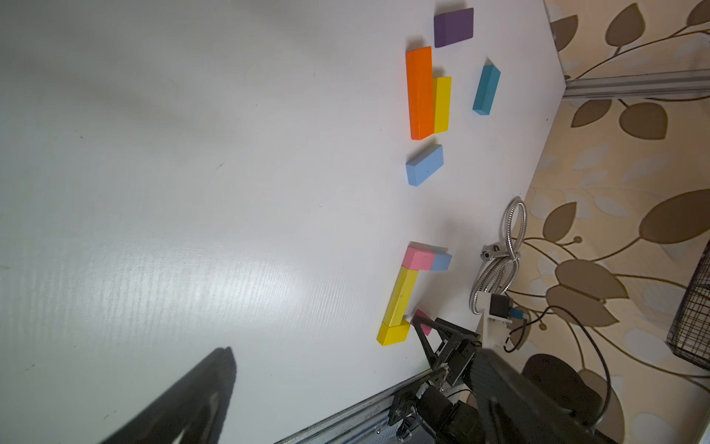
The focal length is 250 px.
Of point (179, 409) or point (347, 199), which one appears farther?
point (347, 199)

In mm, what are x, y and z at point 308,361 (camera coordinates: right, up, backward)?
(-56, -161, -304)

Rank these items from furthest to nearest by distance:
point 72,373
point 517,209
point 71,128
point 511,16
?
1. point 517,209
2. point 511,16
3. point 72,373
4. point 71,128

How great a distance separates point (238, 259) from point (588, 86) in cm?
87.7

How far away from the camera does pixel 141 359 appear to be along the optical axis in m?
0.189

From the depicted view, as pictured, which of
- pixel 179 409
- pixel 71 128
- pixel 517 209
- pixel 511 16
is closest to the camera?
pixel 179 409

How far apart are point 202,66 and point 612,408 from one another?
91.5cm

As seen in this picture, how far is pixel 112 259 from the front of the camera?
0.162 m

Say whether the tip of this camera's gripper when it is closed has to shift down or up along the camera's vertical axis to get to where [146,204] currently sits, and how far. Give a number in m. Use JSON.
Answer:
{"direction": "up", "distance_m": 0.061}

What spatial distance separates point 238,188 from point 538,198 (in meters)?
0.789

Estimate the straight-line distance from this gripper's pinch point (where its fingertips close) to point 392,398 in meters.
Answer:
0.477

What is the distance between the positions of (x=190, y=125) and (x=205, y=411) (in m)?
0.161

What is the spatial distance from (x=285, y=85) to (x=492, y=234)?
0.545m

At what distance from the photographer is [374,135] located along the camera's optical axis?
0.272 meters

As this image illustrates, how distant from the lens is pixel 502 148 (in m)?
0.485

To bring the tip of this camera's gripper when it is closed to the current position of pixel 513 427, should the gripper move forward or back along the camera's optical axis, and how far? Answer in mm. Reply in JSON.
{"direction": "back", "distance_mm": 20}

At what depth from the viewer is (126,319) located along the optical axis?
176mm

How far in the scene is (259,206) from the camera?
214 mm

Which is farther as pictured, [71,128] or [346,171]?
[346,171]

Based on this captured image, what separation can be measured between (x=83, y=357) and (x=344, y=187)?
0.232m

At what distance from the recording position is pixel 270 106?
0.649 ft

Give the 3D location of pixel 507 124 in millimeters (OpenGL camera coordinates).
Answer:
(292, 172, -472)

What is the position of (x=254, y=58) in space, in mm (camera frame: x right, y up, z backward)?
(-74, 112, -182)

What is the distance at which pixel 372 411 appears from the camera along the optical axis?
0.441 metres

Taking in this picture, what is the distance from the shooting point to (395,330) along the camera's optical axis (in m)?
0.389

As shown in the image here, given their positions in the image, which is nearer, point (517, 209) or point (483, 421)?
point (483, 421)

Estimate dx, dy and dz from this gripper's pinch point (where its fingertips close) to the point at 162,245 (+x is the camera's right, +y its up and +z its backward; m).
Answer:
(-0.138, 0.034, -0.082)
